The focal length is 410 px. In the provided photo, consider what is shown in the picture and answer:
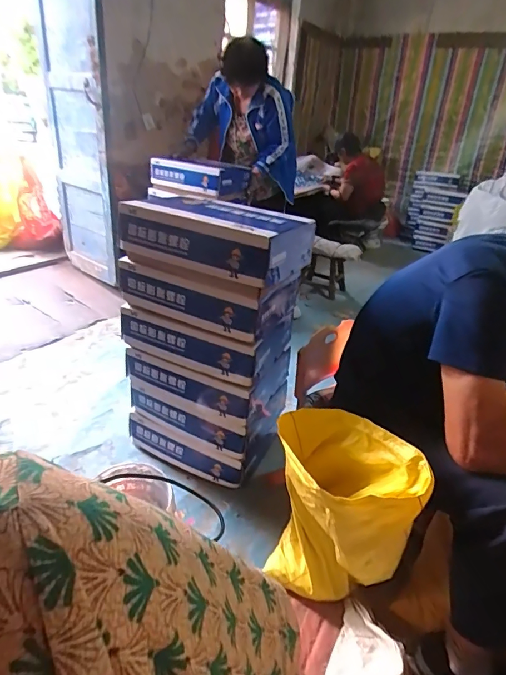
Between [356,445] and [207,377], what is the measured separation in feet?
1.341

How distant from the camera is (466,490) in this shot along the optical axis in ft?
2.212

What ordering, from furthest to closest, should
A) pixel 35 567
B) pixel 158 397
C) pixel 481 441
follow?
1. pixel 158 397
2. pixel 481 441
3. pixel 35 567

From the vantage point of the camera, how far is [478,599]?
70.8cm

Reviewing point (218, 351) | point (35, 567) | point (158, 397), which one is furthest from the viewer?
point (158, 397)

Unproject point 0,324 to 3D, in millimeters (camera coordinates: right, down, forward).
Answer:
(-1257, -66, 2020)

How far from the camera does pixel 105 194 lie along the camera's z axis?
2.039 m

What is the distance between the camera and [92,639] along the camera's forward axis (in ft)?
0.409

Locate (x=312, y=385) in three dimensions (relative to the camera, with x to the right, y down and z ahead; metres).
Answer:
(0.168, 0.136, 1.169)

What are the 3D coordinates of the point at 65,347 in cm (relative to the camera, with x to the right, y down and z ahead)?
(-83.9, 4.2, 182.2)

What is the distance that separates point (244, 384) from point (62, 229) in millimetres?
1820

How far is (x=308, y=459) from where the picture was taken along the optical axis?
3.092 feet

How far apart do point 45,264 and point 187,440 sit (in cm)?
160.2

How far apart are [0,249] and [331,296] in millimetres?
1949

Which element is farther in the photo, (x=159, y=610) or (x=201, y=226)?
(x=201, y=226)

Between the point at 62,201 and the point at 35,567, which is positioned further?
the point at 62,201

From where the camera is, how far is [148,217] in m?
0.932

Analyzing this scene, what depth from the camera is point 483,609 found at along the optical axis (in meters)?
0.705

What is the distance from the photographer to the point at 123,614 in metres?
0.138

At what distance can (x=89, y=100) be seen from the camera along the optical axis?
5.988 ft

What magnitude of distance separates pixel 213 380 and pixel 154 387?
0.219 m

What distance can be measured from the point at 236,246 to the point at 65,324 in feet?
4.737

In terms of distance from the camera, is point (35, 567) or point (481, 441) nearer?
point (35, 567)
